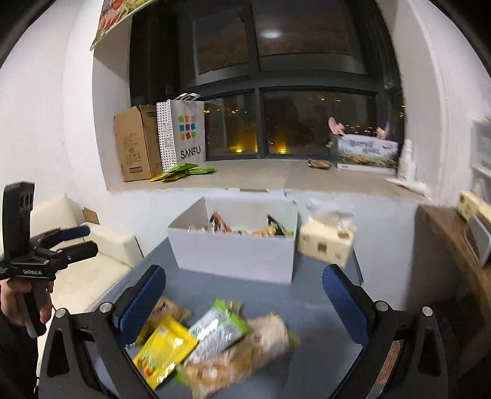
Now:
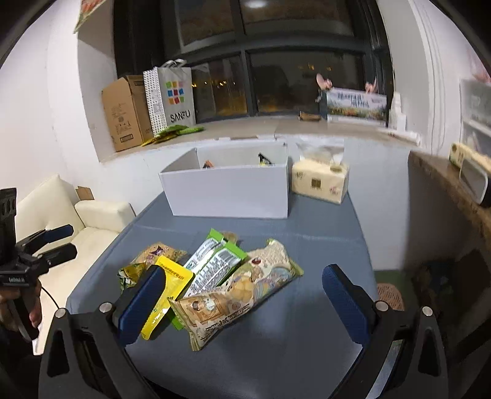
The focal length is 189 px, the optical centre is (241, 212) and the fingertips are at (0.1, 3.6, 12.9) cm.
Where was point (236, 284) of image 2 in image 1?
[237, 358]
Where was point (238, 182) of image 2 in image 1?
[245, 250]
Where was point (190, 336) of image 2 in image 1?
[192, 394]
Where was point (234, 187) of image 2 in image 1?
[241, 254]
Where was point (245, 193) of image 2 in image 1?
[252, 260]
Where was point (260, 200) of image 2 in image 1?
[265, 267]
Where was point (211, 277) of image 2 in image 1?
[214, 346]
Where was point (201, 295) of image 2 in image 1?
[205, 364]
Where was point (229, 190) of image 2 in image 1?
[236, 256]
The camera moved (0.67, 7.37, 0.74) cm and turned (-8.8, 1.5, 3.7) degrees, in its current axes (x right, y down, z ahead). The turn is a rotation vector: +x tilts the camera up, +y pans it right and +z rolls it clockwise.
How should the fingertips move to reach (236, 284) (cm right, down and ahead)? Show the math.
Match in image 1: (237, 358)
Lens distortion: too large to triangulate
Estimated depth ≈ 21.0 cm
Right of the camera ≈ -0.6 cm
Down from the camera ≈ 8.4 cm
From the fingertips = (right, down, depth) − fingertips = (-0.6, 8.4, 21.0) − (0.1, 3.6, 12.9) = (-0.7, 4.8, 8.1) cm
Between the fingers? no
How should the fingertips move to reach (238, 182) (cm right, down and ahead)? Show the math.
Match in image 1: (245, 250)
Lens distortion: small
With the camera's turn undone = (245, 250) rotated by (8.8, -1.5, -3.7) degrees = (241, 220)
Shift in y = 220 − 182 = 38 px
Pixels from centre = 220 − 212 = 8 px
Depth = (focal length × move down − pixels from centre × move ahead) ÷ shift = (189 × 7.37 − 8 × 0.74) ÷ 38 = (1392.93 − 5.92) ÷ 38 = 1387.01 ÷ 38 = 36.5 cm
Right of the camera = (x − centre x) × depth ÷ focal length = (238 − 241) × 36.5 ÷ 189 = -0.6 cm
Down from the camera = (y − centre y) × depth ÷ focal length = (182 − 212) × 36.5 ÷ 189 = -5.8 cm
From the fingertips = (right, down, depth) − fingertips = (-0.6, -5.8, 36.5) − (0.1, 3.6, 12.9) = (-0.7, -9.4, 23.6) cm
Between the fingers? no
